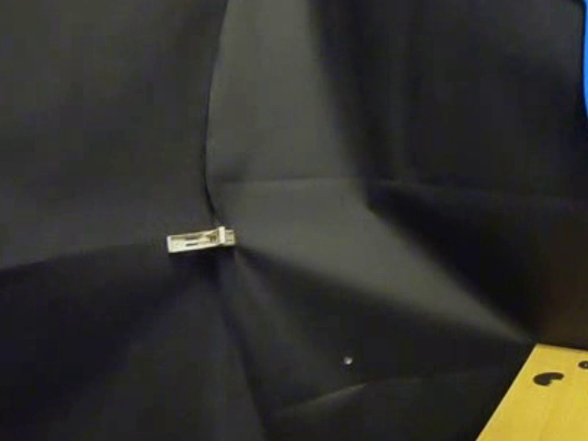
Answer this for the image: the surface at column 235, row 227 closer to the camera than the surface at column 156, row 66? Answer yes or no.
No
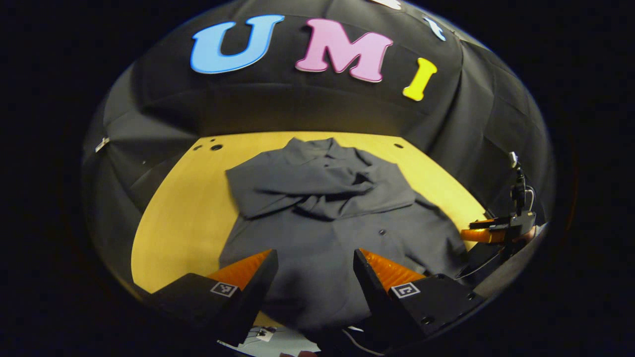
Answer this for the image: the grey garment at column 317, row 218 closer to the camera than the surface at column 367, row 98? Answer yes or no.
Yes
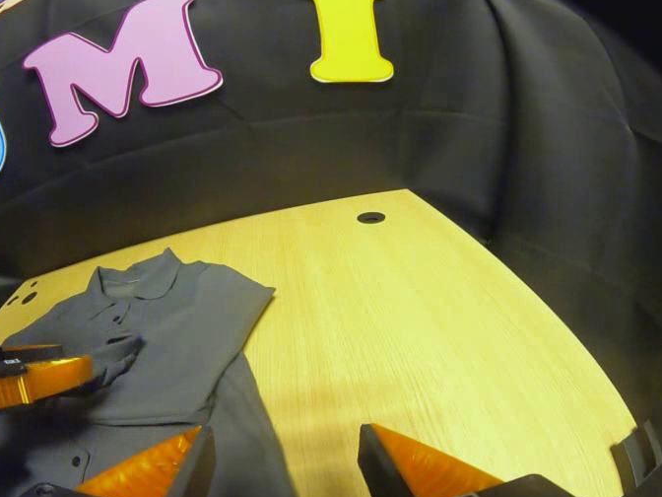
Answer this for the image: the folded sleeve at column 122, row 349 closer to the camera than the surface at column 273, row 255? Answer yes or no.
Yes
